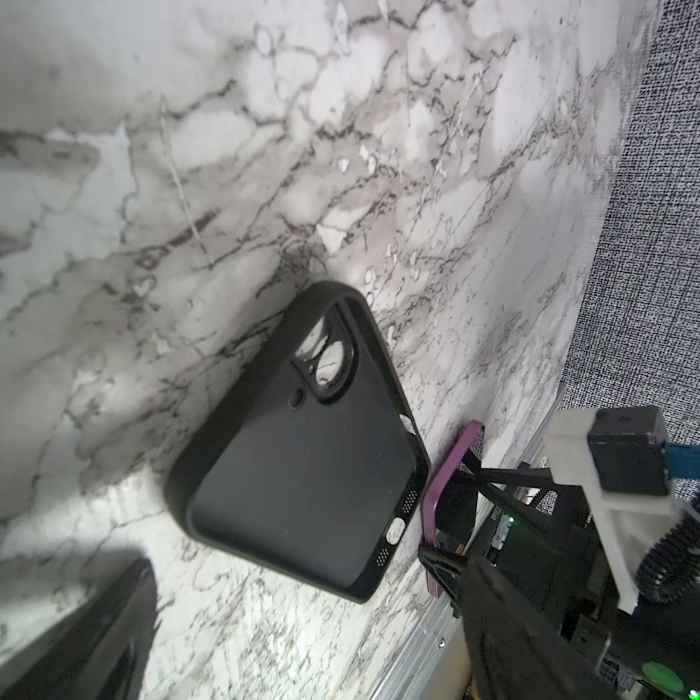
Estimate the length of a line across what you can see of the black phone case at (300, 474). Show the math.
True size ≈ 8.0 cm
Opposite edges: (258, 562), (374, 323)
Size in pixels = √((374 − 258)² + (562 − 323)²) = 266 px
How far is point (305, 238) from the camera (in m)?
0.106
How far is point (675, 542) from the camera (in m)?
0.186
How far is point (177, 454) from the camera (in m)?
0.094
